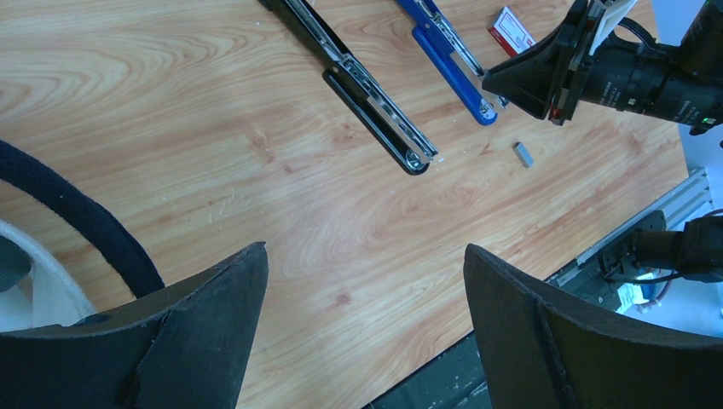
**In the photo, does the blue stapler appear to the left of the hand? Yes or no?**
no

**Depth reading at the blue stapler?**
417 millimetres

